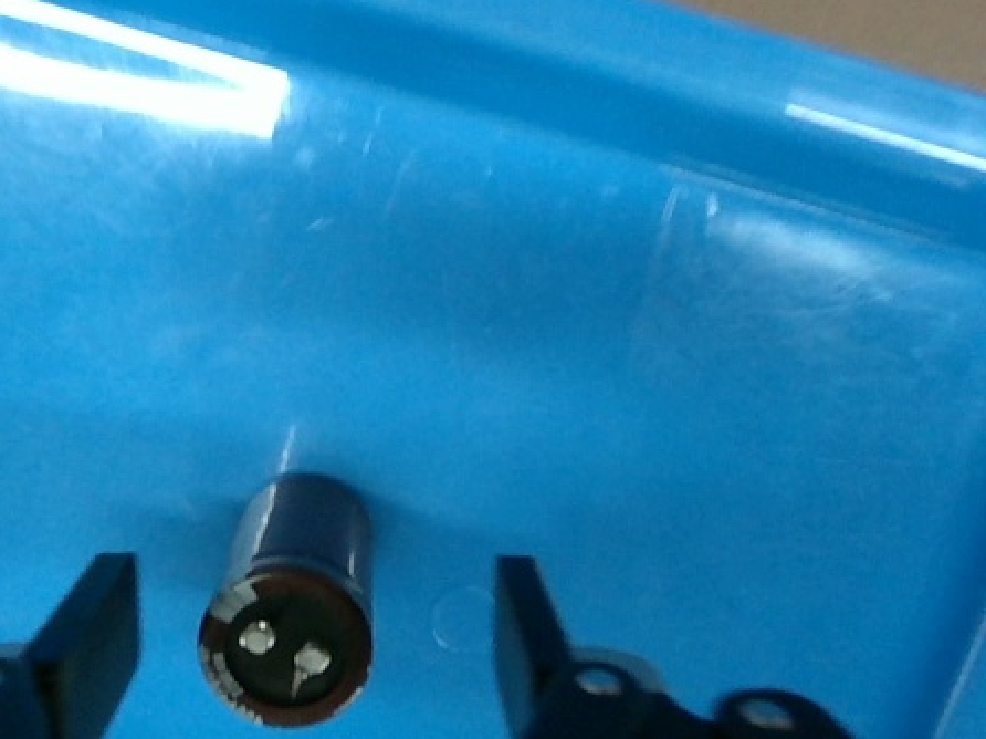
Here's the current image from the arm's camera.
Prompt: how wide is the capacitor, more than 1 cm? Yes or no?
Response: Yes.

